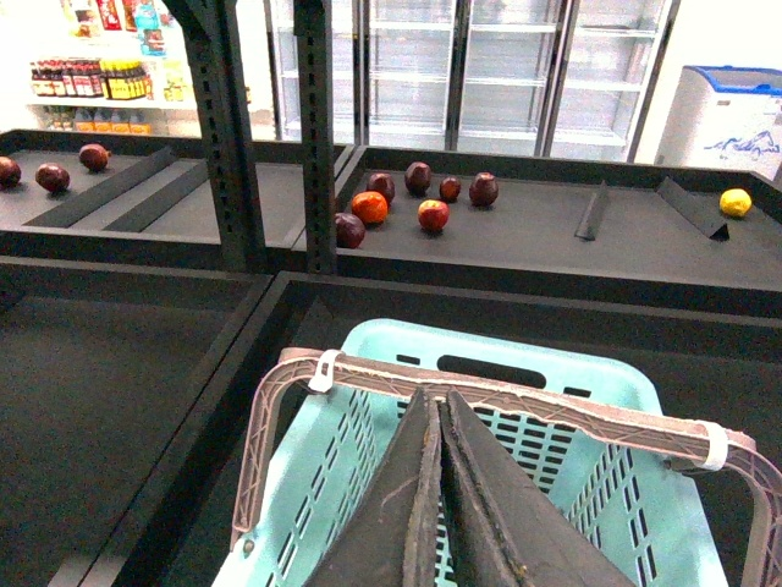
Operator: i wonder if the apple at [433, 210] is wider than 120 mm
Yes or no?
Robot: No.
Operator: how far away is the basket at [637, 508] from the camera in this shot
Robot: Approximately 37.3 cm.
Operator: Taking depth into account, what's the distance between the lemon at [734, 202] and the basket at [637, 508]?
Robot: Approximately 128.8 cm.
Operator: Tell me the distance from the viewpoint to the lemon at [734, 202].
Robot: Approximately 132.5 cm.
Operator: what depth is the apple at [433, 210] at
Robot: Approximately 122.3 cm.
